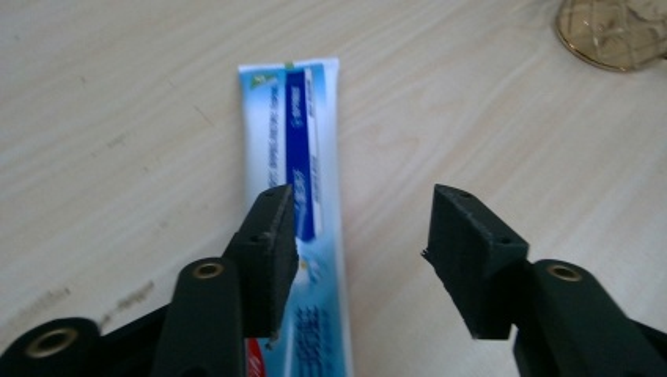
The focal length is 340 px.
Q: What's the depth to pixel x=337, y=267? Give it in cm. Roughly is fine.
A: Its depth is about 15 centimetres.
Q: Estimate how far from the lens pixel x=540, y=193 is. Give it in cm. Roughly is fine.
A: Estimated at 18 centimetres.
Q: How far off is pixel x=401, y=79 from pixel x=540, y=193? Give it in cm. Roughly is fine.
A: Best guess: 10 centimetres.
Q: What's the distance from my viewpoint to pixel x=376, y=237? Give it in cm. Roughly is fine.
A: About 17 centimetres.
